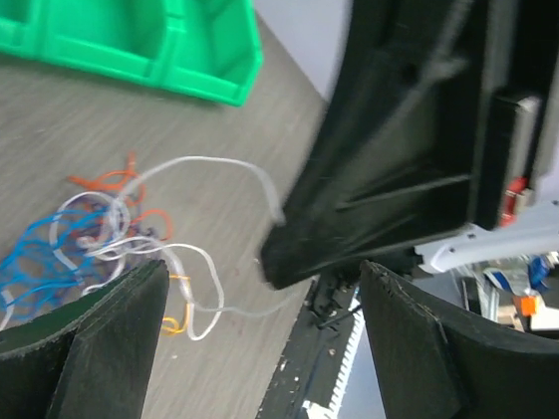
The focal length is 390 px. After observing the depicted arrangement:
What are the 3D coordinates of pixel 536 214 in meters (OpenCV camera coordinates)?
(0.274, 0.005, 0.419)

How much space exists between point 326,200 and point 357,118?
0.029 m

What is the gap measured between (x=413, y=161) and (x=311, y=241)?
0.048m

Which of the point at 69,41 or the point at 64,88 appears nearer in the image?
the point at 69,41

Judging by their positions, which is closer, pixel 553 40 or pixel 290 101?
pixel 553 40

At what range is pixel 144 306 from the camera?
11.9cm

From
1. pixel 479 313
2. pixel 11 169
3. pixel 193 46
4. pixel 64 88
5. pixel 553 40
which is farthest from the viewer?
pixel 479 313

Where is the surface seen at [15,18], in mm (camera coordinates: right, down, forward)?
(-250, -181, 364)

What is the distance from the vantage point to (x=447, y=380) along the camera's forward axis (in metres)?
0.076

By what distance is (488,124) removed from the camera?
12.9 cm

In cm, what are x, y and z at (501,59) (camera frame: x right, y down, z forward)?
(6.7, -4.5, 11.9)

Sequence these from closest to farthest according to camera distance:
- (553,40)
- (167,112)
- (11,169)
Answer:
(553,40)
(11,169)
(167,112)

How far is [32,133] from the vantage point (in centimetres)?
36.0

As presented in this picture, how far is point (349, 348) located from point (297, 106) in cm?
39.2

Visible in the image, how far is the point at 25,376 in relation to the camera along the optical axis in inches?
2.35

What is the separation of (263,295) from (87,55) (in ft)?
1.092

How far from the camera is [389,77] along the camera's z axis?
0.123 m

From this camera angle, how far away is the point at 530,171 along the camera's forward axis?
136mm

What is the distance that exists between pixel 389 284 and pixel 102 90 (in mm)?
409

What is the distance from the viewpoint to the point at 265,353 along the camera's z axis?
479mm

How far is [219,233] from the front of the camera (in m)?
0.478

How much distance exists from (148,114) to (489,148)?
1.311ft

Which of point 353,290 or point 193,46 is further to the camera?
point 353,290
